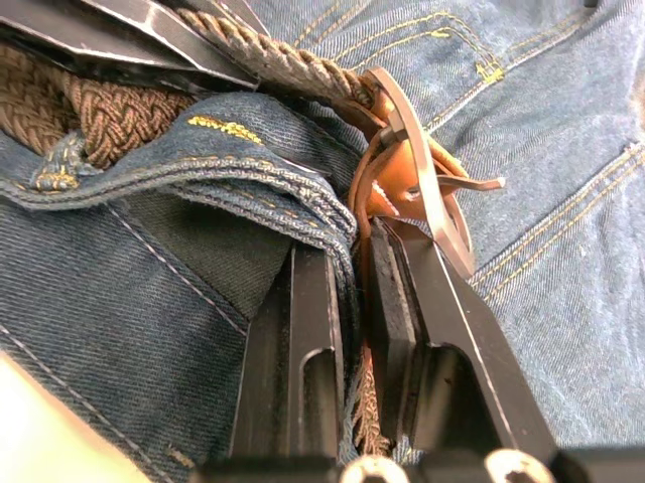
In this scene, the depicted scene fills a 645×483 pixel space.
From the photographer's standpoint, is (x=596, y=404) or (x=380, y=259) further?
(x=596, y=404)

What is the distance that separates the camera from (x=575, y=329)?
123 mm

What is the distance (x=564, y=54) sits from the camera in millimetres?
162

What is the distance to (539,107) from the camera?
0.486 ft

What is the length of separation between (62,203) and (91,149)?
1.4 centimetres

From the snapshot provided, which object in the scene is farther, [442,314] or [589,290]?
[589,290]

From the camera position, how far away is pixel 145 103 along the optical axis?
0.300ft

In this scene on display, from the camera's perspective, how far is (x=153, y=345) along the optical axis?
8.8 cm

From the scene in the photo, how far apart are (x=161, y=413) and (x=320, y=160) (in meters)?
0.067

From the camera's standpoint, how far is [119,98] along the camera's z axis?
3.49 inches

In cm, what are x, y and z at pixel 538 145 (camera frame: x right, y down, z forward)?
(7.9, -3.3, 14.1)

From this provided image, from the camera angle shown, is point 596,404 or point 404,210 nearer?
point 404,210

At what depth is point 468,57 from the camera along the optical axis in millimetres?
143

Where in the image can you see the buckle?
(423,181)

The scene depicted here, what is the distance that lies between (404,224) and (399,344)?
0.034 m

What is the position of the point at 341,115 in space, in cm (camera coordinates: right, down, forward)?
(0.5, -3.1, 10.0)

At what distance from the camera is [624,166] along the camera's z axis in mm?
152

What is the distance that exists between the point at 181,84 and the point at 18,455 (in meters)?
0.086
